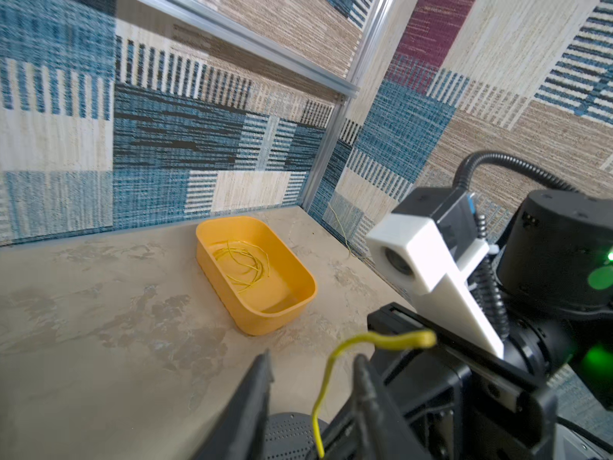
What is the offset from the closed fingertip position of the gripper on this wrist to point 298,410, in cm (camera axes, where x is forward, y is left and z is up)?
(27.8, 1.3, -19.1)

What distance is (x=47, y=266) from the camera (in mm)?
398

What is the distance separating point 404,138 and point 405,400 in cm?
67.4

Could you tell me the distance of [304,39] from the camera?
574 millimetres

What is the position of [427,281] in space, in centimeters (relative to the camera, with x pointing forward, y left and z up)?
(11.7, -5.5, -2.2)

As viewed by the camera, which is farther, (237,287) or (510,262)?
(237,287)

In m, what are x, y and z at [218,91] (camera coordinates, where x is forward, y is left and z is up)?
(0.522, 0.179, 0.266)

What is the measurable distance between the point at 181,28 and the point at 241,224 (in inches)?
13.66

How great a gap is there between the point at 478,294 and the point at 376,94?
0.699 meters

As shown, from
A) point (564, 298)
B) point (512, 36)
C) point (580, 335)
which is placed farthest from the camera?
point (512, 36)

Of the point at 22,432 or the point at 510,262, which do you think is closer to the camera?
the point at 510,262

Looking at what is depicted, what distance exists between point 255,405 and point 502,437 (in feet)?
0.412

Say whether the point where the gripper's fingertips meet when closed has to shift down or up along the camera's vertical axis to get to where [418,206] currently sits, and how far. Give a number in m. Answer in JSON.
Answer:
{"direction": "up", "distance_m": 0.059}

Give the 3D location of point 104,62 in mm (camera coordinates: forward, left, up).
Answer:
(382, 300, 234)

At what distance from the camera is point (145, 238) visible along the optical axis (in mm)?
516

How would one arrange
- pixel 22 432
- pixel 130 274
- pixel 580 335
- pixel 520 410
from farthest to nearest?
pixel 130 274 → pixel 22 432 → pixel 580 335 → pixel 520 410

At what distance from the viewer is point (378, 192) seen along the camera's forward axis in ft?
2.497

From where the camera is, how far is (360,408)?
0.258ft

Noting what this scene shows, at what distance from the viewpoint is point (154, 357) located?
14.08 inches

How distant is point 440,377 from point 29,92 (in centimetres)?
54.9

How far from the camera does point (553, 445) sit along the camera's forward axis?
4.48 inches

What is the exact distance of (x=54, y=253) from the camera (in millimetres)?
418

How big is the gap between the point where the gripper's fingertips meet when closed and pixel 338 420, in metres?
0.058

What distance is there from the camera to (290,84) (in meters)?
0.627

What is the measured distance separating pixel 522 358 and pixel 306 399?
1.032 feet

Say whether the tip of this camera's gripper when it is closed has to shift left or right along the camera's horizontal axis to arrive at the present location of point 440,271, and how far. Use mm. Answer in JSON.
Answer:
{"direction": "right", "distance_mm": 61}
